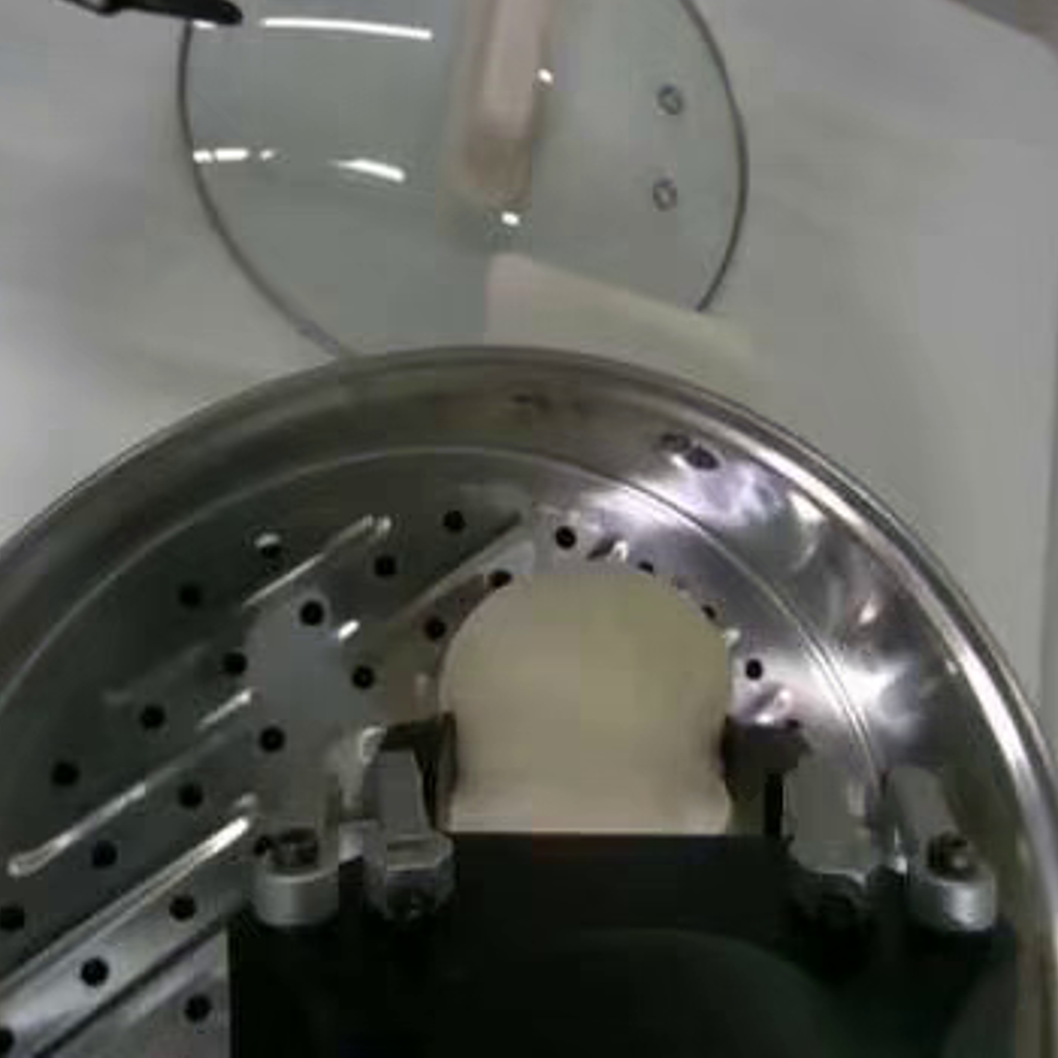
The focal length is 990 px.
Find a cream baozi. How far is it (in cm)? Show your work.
Location: (590, 675)
Edges: (442, 695), (730, 695)
Apparent span = 730 - 442 = 288 px
Physical span ~ 6.6 cm
Distance = focal length * physical span / apparent span = 990 * 6.6 / 288 = 22.7 cm
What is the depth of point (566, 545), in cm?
30.2
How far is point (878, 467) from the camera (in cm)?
51.5
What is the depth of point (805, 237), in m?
0.529
